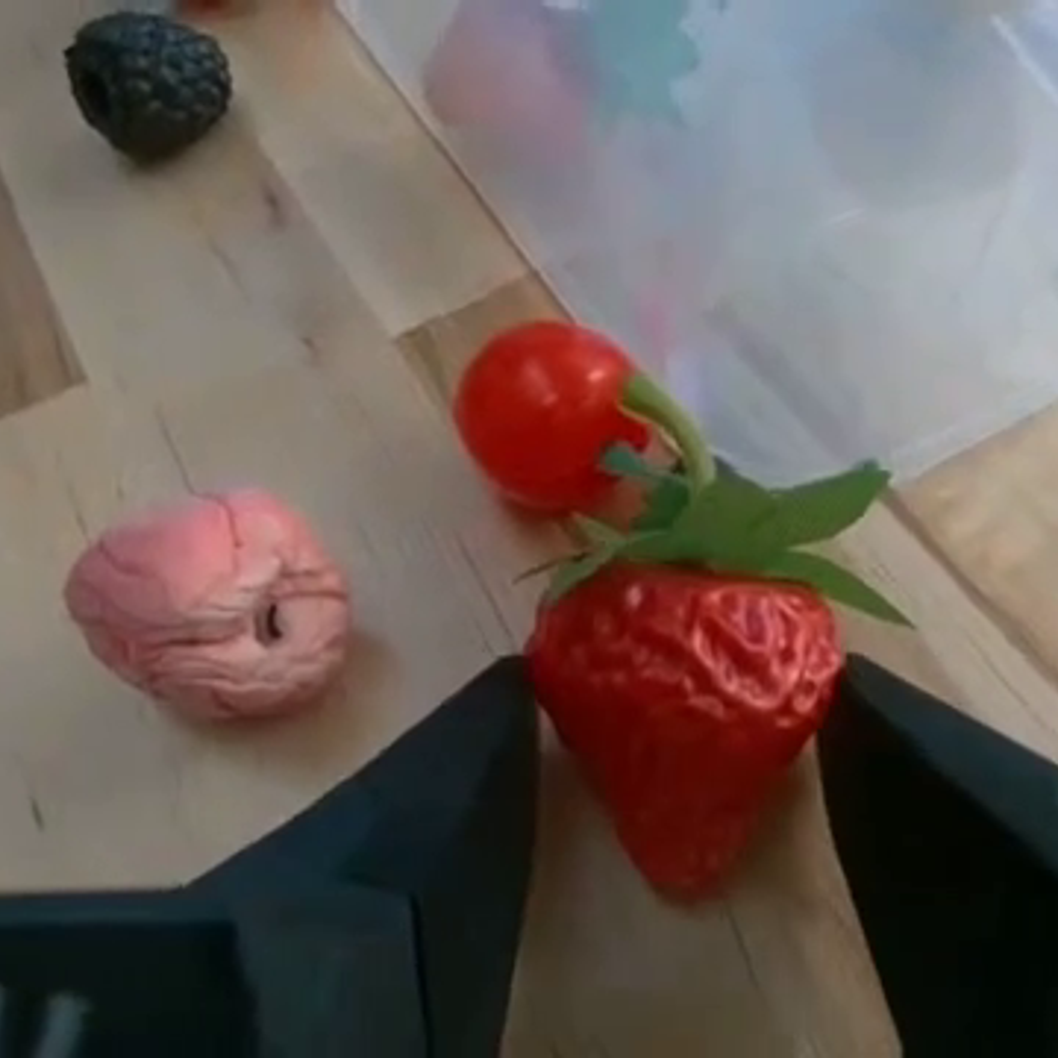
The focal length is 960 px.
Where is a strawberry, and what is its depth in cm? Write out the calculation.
Pixel: (683, 650)
Opposite edges: (628, 850), (769, 489)
Span in the image = √((769 − 628)² + (850 − 489)²) = 388 px
Actual span ≈ 4.0 cm
Distance from the camera = focal length × actual span / span in the image = 960 × 4.0 / 388 = 9.9 cm
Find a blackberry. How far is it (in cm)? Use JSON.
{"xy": [148, 72], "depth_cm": 16.3}
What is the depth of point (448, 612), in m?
0.125
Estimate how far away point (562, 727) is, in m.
0.097
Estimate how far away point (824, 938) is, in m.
0.102
